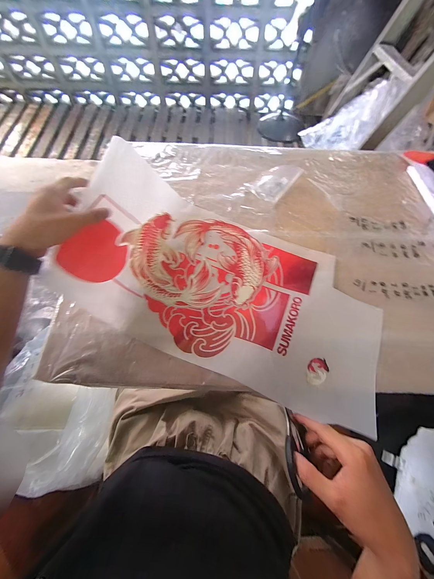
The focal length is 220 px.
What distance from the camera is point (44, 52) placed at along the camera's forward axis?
5.822 ft

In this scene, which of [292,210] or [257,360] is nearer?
[257,360]

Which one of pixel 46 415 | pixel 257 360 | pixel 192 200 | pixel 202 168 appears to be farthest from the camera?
pixel 46 415

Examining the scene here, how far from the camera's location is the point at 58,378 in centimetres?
32.3

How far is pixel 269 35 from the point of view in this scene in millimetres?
1666

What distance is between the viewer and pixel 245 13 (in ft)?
5.254

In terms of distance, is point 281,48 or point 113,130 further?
point 113,130

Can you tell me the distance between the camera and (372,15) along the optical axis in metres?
1.475

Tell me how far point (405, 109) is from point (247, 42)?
5.228ft

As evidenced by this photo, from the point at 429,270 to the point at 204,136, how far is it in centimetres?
203.3

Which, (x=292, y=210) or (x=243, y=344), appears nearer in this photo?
(x=243, y=344)

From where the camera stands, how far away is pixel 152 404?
508 millimetres

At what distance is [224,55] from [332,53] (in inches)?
33.15

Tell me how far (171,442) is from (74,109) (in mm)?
2792

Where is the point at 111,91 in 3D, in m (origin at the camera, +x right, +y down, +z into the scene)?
(-0.947, -1.775, 1.953)

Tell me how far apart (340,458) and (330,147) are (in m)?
1.389

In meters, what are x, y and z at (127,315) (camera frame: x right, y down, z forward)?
(-0.148, 0.042, 0.358)

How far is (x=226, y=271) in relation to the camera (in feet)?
1.297

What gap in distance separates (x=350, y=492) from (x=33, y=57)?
10.104 ft

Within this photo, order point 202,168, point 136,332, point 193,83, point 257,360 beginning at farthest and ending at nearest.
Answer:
1. point 193,83
2. point 202,168
3. point 136,332
4. point 257,360

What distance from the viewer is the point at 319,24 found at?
1512 millimetres

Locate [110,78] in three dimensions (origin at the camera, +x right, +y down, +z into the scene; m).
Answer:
(-0.933, -1.847, 1.902)

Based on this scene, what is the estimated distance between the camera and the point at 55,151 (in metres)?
1.791
